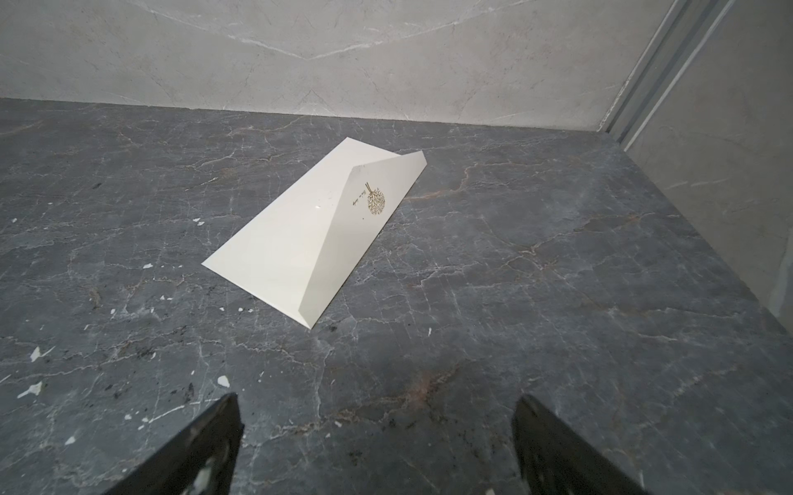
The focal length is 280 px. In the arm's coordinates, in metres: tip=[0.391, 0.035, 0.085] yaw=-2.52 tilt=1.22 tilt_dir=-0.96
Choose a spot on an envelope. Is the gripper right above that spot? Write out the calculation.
Envelope: at (293, 255)
Where the gripper would land: (371, 450)
Error right in the picture ≈ -0.067 m
Error up in the picture ≈ 0.129 m
Picture right, in the arm's axes = (cos(yaw), sin(yaw)) = (cos(-2.52), sin(-2.52)) = (-0.813, -0.582)
Picture up, in the arm's axes = (-sin(yaw), cos(yaw)) = (0.582, -0.813)
Move = error right × picture right + error up × picture up = -0.067 × (-0.813, -0.582) + 0.129 × (0.582, -0.813) = (0.130, -0.066) m
Target = tip + move = (0.391, 0.035) + (0.130, -0.066) = (0.521, -0.031) m
Distance to move = √(0.130² + (-0.066)²) = 0.146 m
Lined up (within 0.02 m)? 0.146 ≥ 0.02, so no
